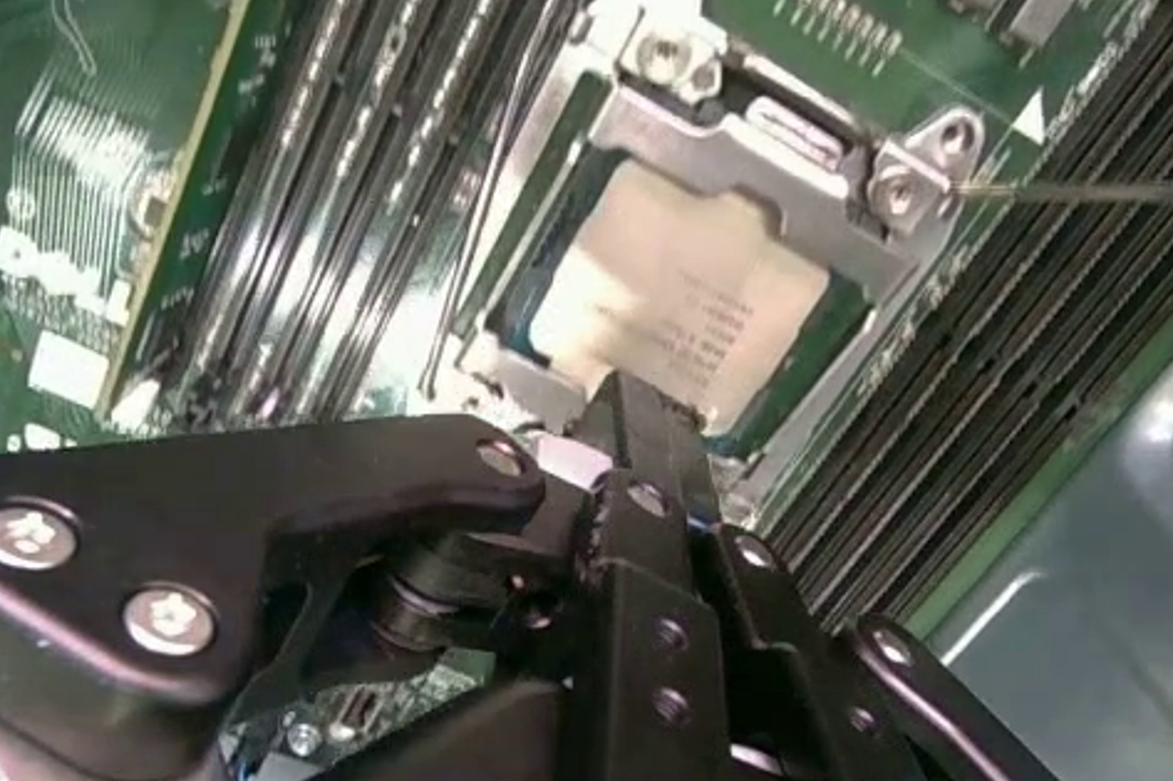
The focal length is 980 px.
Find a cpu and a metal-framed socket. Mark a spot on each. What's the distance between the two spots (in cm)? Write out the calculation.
Cpu: pixel (653, 308), depth ≈ 17.6 cm
Metal-framed socket: pixel (772, 127), depth ≈ 15.7 cm
Offset in the image plane ≈ 3.1 cm
Depth offset = 17.6 - 15.7 = 1.9 cm
Total distance = √(offset in the image plane² + depth offset²) = √(3.1² + 1.9²) = 3.6 cm
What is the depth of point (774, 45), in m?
0.162
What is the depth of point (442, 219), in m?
0.175
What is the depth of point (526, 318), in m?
0.179
